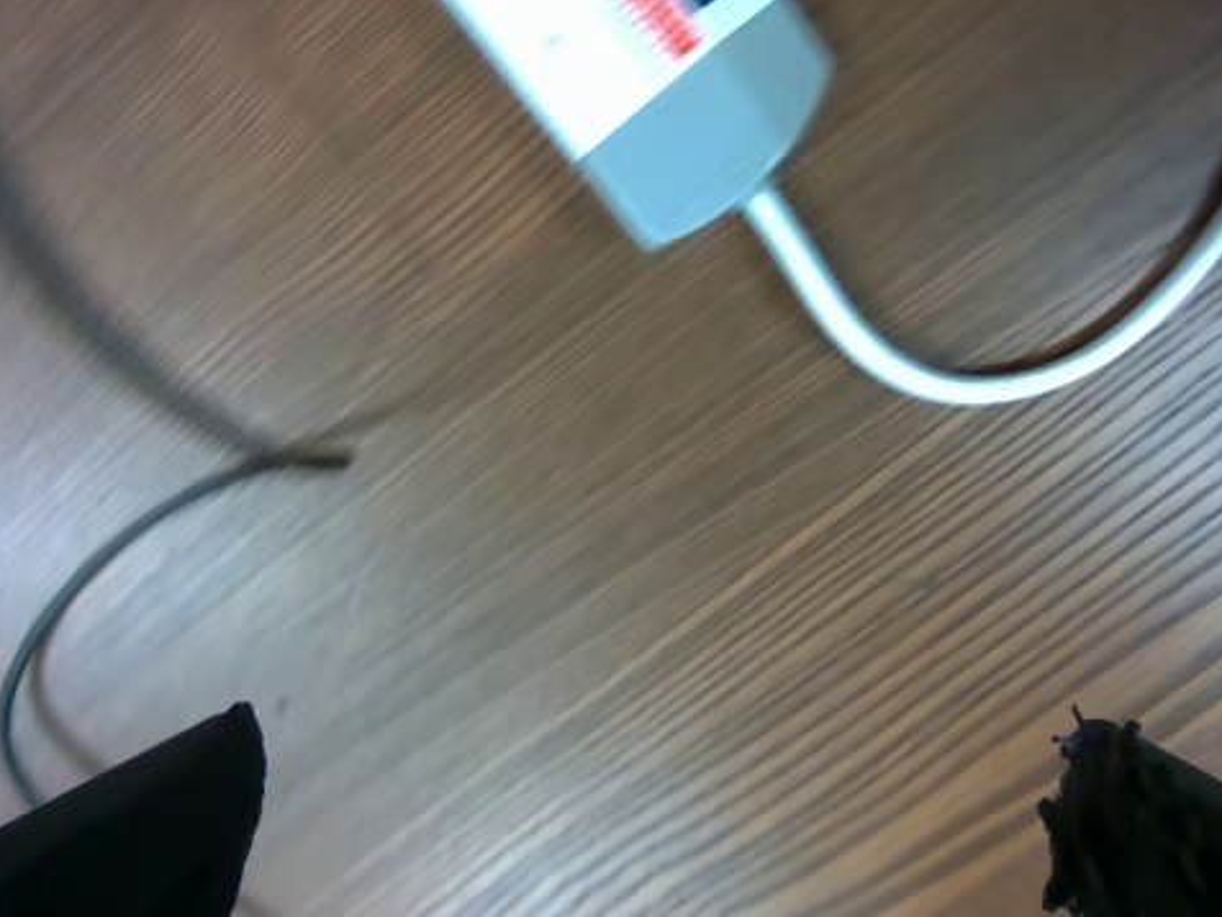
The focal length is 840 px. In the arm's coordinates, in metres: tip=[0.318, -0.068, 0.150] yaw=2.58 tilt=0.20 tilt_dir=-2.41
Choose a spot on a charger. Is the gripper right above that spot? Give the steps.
Charger: at (668, 80)
Going straight down, the gripper lands at: (636, 445)
Error right in the image ≈ 0.007 m
Error up in the image ≈ 0.096 m
Image right, in the arm's axes = (cos(yaw), sin(yaw)) = (cos(2.58), sin(2.58)) = (-0.846, 0.533)
Image up, in the arm's axes = (-sin(yaw), cos(yaw)) = (-0.533, -0.846)
Move = error right * image right + error up * image up = 0.007 * (-0.846, 0.533) + 0.096 * (-0.533, -0.846) = (-0.057, -0.077) m
Goal = tip + move = (0.318, -0.068) + (-0.057, -0.077) = (0.261, -0.145) m
Distance to move = sqrt((-0.057)^2 + (-0.077)^2) = 0.096 m
Lined up (within 0.02 m)? 0.096 >= 0.02, so no
